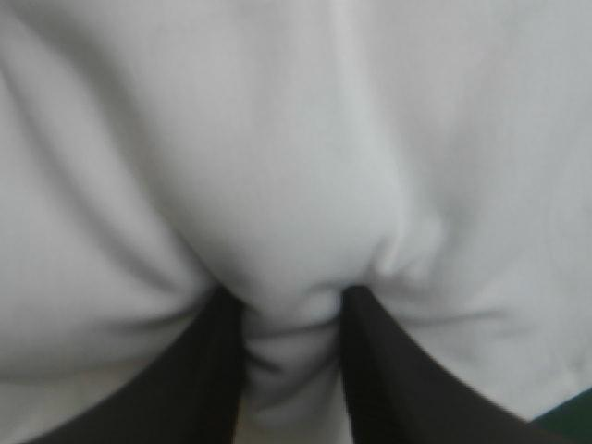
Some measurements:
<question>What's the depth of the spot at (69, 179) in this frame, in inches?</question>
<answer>4.3 inches</answer>
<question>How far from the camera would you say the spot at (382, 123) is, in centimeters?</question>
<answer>11.6 centimeters</answer>
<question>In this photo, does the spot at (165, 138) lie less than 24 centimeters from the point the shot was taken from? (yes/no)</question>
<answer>yes</answer>
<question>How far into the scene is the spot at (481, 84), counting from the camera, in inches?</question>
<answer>4.4 inches</answer>
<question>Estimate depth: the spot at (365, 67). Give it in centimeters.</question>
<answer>11.2 centimeters</answer>
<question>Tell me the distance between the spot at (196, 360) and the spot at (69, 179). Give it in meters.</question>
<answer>0.055 meters</answer>
